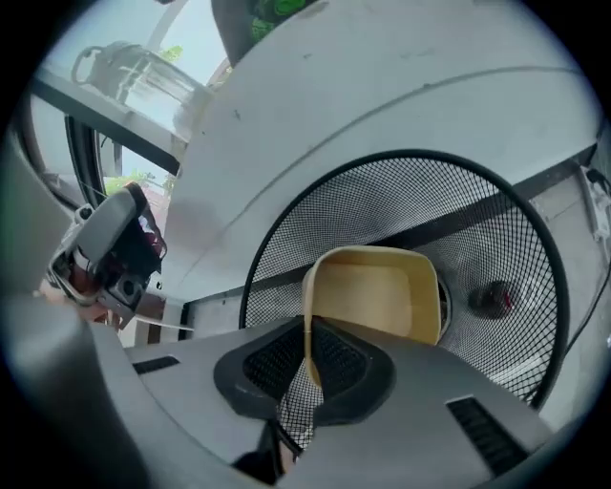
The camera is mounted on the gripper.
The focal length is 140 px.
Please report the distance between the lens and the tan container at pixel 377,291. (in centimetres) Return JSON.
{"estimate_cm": 14.2}
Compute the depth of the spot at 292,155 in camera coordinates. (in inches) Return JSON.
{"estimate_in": 5.5}
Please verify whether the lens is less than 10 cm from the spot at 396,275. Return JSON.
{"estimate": false}
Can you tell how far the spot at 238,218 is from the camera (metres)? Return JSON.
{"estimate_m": 0.212}
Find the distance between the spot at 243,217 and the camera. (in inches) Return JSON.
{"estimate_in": 8.3}
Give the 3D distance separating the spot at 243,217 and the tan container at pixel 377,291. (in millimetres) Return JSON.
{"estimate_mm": 209}
